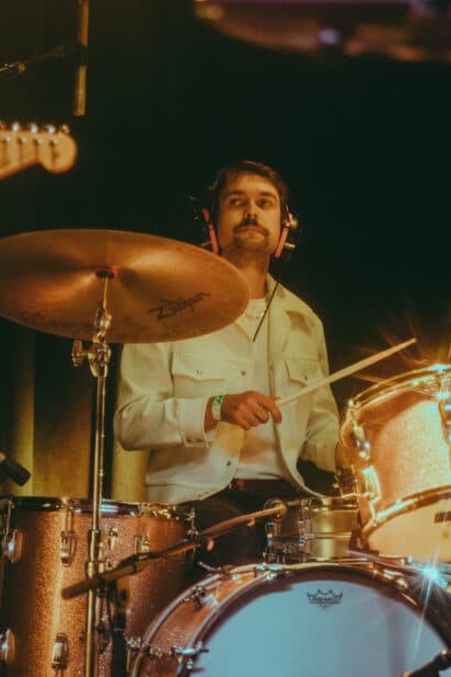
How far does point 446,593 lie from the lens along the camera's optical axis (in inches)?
116

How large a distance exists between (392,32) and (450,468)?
1846 millimetres

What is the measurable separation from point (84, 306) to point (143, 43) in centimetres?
200

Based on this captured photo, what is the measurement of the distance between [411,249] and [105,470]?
1613 millimetres

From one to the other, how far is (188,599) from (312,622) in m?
0.34

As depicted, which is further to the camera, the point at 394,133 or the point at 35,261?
the point at 394,133

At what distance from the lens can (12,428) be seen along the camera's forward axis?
15.0 feet

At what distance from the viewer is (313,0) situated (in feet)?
3.32

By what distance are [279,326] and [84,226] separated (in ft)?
3.54

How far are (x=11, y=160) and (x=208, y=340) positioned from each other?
1.11 metres

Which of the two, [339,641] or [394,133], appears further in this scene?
[394,133]

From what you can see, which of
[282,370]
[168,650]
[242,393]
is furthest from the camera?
[282,370]

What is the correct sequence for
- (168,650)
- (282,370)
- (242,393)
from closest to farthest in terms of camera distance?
(168,650)
(242,393)
(282,370)

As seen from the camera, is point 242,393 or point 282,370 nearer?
point 242,393

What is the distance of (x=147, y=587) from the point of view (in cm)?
316

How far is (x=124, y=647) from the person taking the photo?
2674 mm

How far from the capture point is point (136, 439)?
3589 millimetres

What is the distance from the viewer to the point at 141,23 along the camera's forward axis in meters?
4.73

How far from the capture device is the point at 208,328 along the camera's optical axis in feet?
10.7

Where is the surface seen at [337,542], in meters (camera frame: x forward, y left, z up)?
(3.16, -0.33, -0.60)

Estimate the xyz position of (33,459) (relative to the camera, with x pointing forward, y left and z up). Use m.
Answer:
(4.65, 0.83, -0.52)

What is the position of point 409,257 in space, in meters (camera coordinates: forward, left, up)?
(4.67, -0.79, 0.35)

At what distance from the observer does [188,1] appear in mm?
4785
